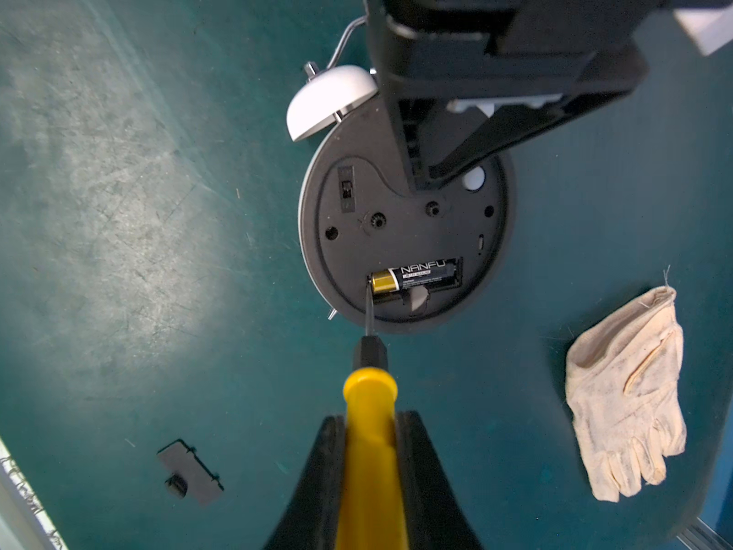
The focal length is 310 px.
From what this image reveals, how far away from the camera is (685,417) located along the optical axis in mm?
400

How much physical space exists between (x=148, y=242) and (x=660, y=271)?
433 mm

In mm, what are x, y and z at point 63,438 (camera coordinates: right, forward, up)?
(-187, 189, -94)

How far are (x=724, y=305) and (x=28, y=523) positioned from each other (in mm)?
643

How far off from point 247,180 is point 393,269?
0.322ft

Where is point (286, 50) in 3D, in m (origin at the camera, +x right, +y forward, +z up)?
(-0.044, 0.163, 0.115)

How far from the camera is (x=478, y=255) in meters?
0.18

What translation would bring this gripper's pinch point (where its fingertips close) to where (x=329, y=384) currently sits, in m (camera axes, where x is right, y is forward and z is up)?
(-0.026, 0.137, -0.029)

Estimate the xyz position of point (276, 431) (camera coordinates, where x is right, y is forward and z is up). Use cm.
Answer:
(-6.8, 23.3, -10.8)

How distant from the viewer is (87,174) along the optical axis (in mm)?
153

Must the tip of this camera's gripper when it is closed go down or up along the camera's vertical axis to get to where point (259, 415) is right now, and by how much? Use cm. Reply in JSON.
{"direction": "down", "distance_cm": 4.8}

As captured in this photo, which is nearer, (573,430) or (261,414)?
(261,414)

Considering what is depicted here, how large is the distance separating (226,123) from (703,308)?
49.1 centimetres

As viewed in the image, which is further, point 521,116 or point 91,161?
point 91,161

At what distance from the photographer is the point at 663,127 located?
0.845 feet

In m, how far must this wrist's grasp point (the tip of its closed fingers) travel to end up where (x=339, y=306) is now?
0.07

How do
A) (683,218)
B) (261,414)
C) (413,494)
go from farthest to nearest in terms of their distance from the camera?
(683,218) > (261,414) > (413,494)

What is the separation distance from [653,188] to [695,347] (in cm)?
21.0

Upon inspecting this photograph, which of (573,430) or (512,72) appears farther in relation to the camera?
(573,430)

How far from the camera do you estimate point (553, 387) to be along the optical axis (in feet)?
1.02

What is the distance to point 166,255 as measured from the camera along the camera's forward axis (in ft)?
0.58

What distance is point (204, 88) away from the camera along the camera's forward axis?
6.21 inches

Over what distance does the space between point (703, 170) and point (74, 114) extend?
1.558 feet

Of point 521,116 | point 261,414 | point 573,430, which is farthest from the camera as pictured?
point 573,430

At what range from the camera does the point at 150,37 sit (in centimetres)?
14.5

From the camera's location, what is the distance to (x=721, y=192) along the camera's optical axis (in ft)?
0.99

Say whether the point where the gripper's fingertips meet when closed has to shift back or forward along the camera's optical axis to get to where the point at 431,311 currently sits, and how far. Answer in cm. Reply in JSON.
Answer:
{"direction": "forward", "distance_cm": 8.2}
